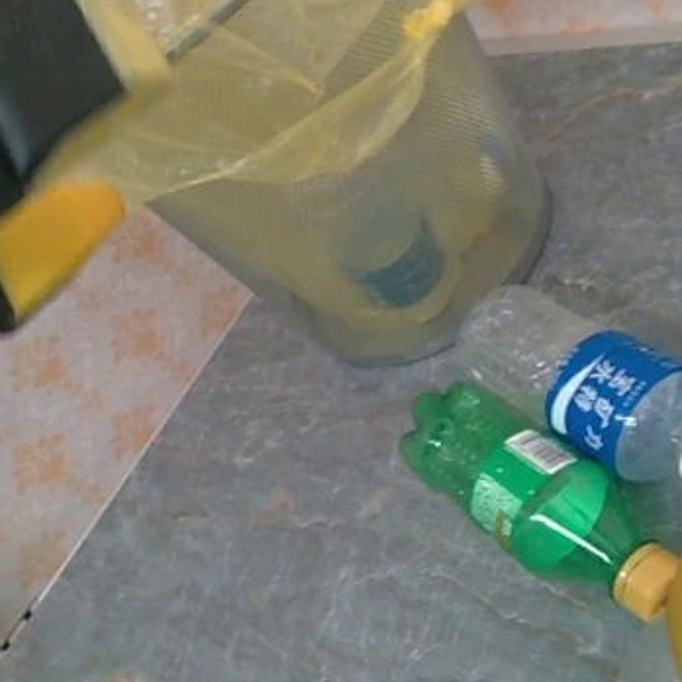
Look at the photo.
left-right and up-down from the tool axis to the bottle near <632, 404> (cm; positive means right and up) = [16, -12]
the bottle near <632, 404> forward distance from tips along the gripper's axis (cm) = 22
